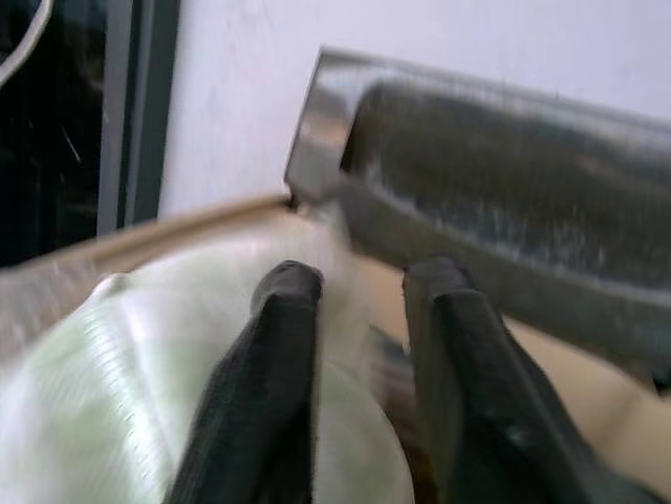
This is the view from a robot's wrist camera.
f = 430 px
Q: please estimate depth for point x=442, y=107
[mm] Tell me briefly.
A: Along the camera's viewing axis, point x=442, y=107 is 365 mm out.
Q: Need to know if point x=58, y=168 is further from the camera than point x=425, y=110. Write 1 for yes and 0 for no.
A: 1
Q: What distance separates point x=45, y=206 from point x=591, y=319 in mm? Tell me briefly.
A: Measured point to point, point x=45, y=206 and point x=591, y=319 are 1208 mm apart.
